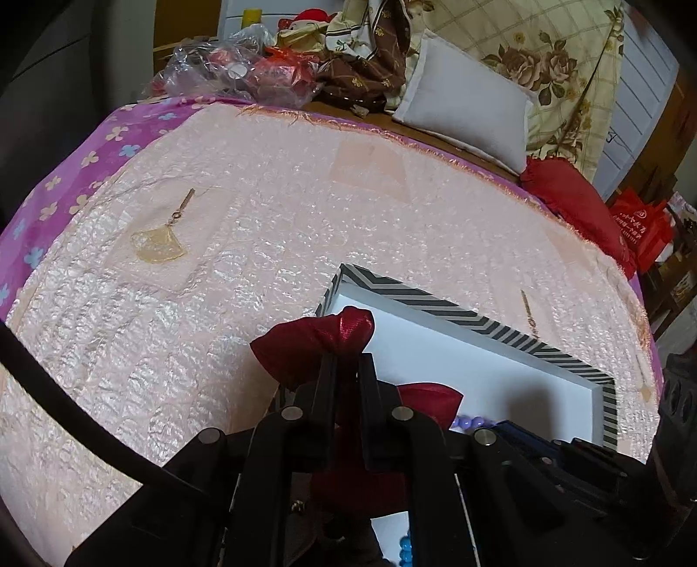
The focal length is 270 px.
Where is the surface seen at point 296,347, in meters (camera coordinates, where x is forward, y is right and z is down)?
(0.129, -0.026, 0.027)

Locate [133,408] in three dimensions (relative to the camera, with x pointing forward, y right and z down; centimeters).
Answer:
(12.4, -14.6, 7.8)

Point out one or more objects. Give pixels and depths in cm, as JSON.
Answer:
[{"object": "red bow", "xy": [331, 345], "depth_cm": 12.3}, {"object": "bed", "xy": [262, 218], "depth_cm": 23.9}]

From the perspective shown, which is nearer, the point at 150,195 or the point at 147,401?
the point at 147,401

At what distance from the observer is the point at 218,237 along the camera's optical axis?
0.710 ft

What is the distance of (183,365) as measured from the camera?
5.98 inches

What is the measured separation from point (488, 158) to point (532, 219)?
316 millimetres

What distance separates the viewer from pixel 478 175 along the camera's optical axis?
1.321 feet

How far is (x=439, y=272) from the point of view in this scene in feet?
0.82

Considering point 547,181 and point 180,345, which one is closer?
point 180,345

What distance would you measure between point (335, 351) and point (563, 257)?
428 mm

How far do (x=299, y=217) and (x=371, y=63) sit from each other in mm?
562

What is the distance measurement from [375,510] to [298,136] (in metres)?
0.42

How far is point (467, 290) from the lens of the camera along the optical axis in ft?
0.81

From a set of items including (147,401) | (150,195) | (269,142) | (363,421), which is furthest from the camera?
(269,142)

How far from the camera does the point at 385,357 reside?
184 millimetres

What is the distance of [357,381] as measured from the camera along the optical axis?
104mm

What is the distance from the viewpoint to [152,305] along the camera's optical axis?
16.8 cm
